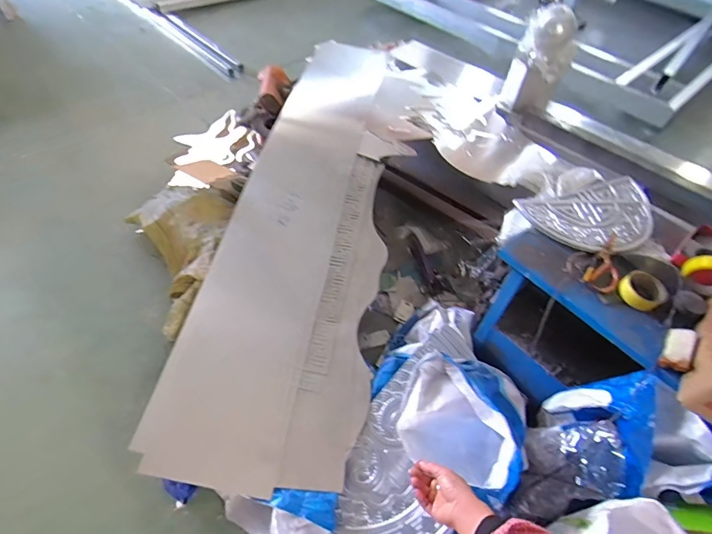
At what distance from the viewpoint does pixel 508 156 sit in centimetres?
185.0

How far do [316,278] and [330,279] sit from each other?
0.168ft

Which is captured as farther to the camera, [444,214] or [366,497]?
[444,214]

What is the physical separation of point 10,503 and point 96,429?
0.812ft

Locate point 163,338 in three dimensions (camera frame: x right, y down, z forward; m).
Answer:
(-0.688, 0.257, 1.469)

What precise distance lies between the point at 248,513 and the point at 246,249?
2.768 feet

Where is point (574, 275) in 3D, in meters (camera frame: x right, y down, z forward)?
(0.523, 0.019, 0.983)

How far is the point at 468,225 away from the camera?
5.842 ft

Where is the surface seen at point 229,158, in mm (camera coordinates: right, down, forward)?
(-657, -561, 2128)

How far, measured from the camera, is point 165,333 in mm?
1477

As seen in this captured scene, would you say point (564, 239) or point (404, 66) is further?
point (404, 66)

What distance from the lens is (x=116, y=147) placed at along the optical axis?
7.072 ft

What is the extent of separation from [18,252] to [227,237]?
1090mm

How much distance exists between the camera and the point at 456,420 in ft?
3.424

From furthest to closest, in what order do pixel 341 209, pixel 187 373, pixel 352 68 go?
pixel 352 68 → pixel 341 209 → pixel 187 373

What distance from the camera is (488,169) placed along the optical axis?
179.1 centimetres

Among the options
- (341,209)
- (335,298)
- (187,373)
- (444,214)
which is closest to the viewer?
(187,373)

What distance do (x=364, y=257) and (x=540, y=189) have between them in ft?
2.663

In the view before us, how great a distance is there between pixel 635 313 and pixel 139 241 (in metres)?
1.653

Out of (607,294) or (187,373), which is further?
(187,373)

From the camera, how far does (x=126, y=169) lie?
6.872 ft

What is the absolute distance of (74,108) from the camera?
226.5 cm

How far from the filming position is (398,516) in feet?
3.632
